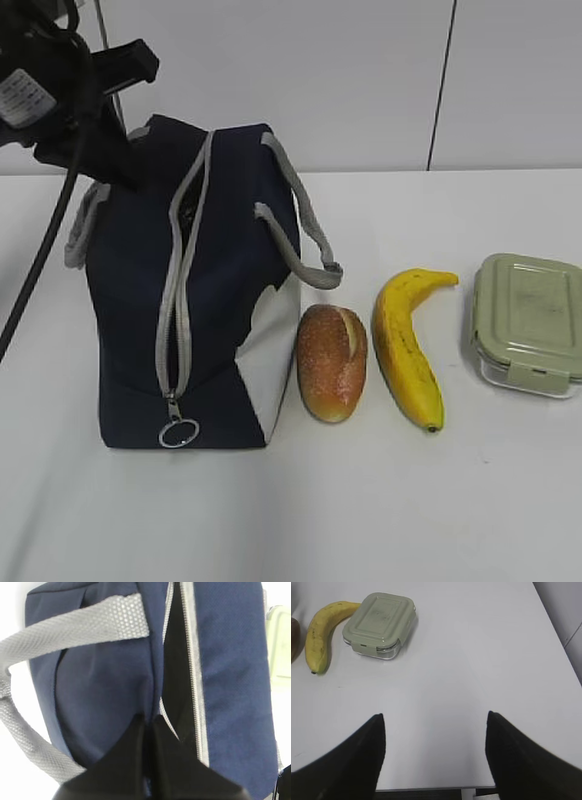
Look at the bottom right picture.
With respect to the fingers, the box at x=380, y=624 is located on the left.
In the gripper's forward direction, the gap from the tips to the box at x=380, y=624 measures thirty-two centimetres.
